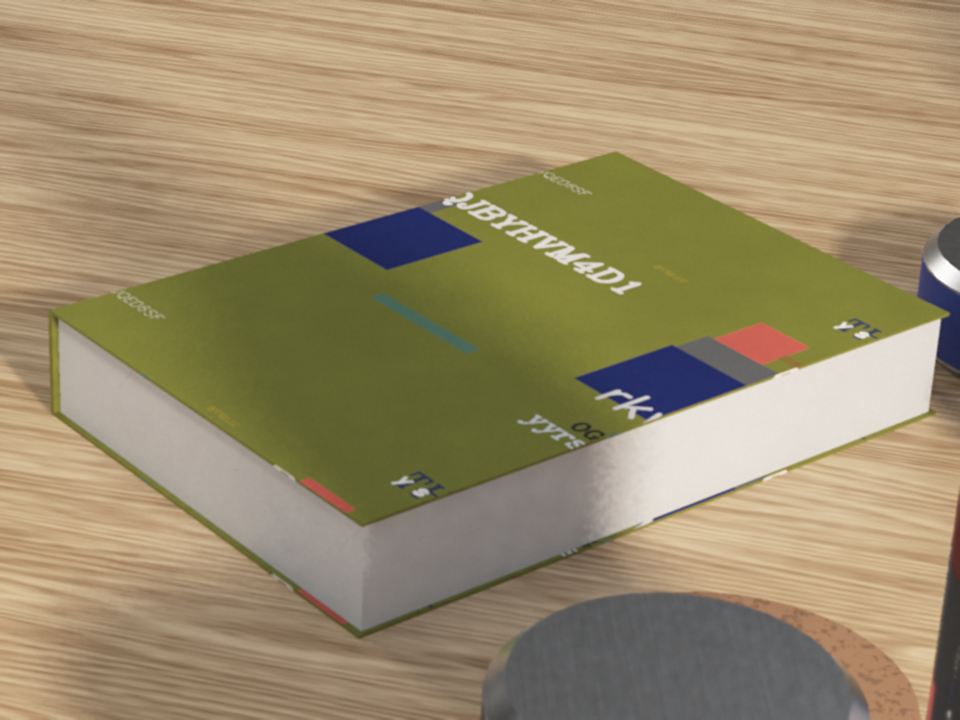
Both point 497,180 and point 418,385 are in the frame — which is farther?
point 497,180

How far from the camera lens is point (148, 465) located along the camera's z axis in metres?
0.81

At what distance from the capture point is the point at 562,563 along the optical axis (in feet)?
2.56

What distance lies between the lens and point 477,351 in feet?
2.68

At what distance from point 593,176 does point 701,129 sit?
14.9 cm

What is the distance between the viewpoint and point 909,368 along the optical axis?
0.85m

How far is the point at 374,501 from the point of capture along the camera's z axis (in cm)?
73.4

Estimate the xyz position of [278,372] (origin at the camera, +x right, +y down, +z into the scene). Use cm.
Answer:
(-5.8, 0.4, 79.8)

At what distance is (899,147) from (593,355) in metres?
0.29

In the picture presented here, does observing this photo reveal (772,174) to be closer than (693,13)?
Yes

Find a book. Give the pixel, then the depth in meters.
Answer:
[487,381], 0.799 meters

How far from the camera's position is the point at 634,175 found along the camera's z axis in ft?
3.09

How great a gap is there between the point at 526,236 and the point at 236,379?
0.452ft

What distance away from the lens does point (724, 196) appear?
101.9cm

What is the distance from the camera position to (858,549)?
31.24 inches

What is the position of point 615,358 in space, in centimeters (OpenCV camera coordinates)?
(4.0, 0.0, 81.6)

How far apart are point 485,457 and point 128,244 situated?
0.24 m

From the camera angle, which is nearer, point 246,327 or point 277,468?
point 277,468
